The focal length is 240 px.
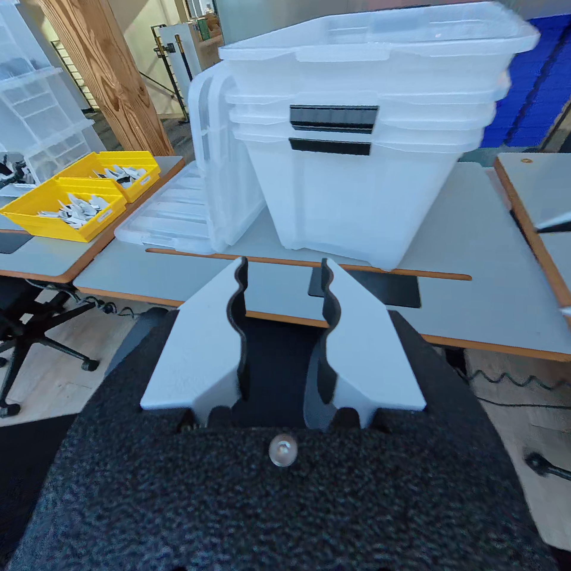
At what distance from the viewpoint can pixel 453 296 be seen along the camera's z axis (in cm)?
53.6

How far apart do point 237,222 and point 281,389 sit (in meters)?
0.47

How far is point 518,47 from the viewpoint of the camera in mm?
250

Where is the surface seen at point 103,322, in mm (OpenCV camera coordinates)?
(-1150, 236, 1513)

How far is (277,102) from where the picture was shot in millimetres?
372

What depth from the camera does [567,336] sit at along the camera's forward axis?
0.46 m

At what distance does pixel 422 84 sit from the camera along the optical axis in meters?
0.29

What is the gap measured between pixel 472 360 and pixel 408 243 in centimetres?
98.5

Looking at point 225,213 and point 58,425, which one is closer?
point 58,425

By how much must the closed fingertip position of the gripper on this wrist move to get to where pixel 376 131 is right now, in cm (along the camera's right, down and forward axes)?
(13.2, -20.9, 19.5)

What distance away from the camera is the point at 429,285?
56.4cm

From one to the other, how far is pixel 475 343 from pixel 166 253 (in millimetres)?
819

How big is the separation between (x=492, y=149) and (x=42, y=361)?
401.3 centimetres

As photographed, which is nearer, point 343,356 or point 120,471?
point 120,471

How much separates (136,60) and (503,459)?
6852 mm

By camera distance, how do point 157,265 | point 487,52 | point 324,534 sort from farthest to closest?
point 157,265
point 487,52
point 324,534

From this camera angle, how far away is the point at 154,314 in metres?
0.72

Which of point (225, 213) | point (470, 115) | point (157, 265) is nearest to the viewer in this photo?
point (470, 115)

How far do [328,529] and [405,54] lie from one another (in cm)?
41.9

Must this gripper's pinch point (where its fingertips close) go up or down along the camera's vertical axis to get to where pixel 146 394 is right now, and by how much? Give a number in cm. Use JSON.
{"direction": "down", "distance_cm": 4.4}

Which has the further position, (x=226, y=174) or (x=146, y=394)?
(x=226, y=174)

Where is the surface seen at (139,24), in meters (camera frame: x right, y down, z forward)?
(-2.734, -4.886, 4.491)

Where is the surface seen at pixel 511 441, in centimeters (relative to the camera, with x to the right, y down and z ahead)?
(87.4, 60.1, 92.5)

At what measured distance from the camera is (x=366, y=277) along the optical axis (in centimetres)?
60.0

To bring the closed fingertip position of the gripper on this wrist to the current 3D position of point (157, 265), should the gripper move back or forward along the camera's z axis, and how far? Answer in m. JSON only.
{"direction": "forward", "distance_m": 0.559}

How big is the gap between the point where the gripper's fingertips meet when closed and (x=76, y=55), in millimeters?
1514

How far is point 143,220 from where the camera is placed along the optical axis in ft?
2.75
